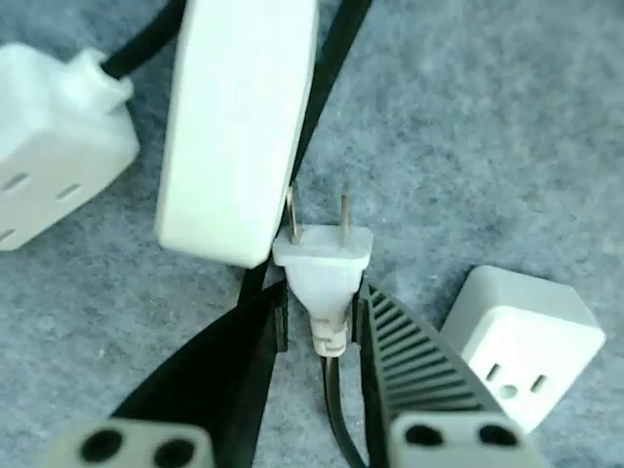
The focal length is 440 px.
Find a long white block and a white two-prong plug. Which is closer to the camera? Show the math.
Long white block: pixel (239, 117), depth ≈ 7.1 cm
White two-prong plug: pixel (322, 261), depth ≈ 10.7 cm
Depths: 7.1 < 10.7
Answer: long white block
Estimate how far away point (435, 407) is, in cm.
8.3
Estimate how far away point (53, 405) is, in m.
0.16
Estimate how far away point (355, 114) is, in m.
0.10
